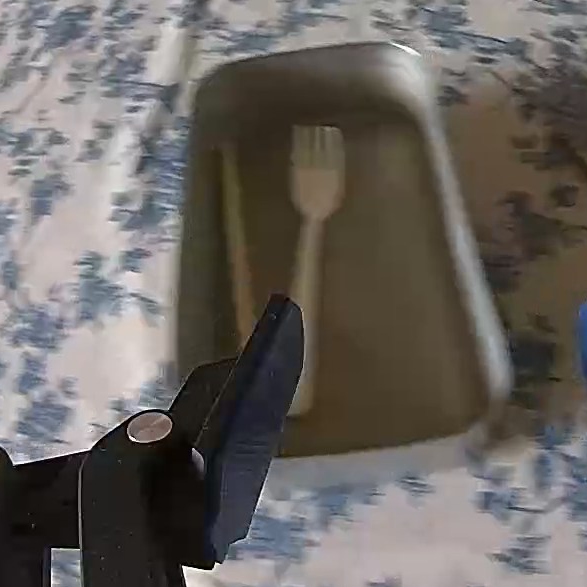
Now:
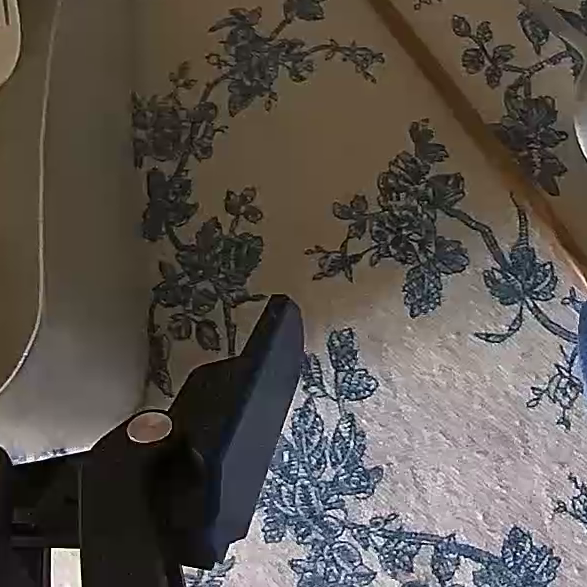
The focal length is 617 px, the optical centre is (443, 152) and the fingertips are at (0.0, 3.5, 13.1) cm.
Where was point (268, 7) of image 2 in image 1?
[536, 193]
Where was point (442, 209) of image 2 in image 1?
out of view
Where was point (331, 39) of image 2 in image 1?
[583, 221]
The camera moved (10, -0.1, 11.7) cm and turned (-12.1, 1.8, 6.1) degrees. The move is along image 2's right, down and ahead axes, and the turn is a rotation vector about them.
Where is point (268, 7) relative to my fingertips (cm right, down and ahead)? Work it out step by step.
Match in image 1: (536, 193)
Lens distortion: small
With the camera's turn undone = (536, 193) rotated by (12.1, -1.8, -6.1) degrees = (514, 53)
Shift in x = 514 - 268 = 246 px
Pixels from centre = 514 - 443 = 71 px
Depth = (focal length * move right - pixels from centre * move ahead) / shift = (617 * 10 - 71 * 11.7) / 246 = (6170 - 830.7) / 246 = 5339.3 / 246 = 21.7 cm
Right of the camera ≈ -6.5 cm
Down from the camera ≈ -5.4 cm
Offset = (right, down, depth) - fingertips = (-6.5, -5.4, 21.7) - (0.0, 3.5, 13.1) = (-6.5, -8.9, 8.6) cm
Between the fingers? no
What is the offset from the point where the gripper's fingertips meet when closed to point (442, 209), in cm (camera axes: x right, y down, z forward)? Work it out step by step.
Match in image 1: out of view, so can't triangulate
Depth ≈ 17.0 cm
Right of the camera = (x - centre x) * depth / focal length = (442 - 443) * 17.0 / 617 = 0.0 cm
Down from the camera = (y - centre y) * depth / focal length = (209 - 152) * 17.0 / 617 = 1.6 cm
Offset = (right, down, depth) - fingertips = (0.0, 1.6, 17.0) - (0.0, 3.5, 13.1) = (0.0, -1.9, 3.9) cm
Between the fingers? no
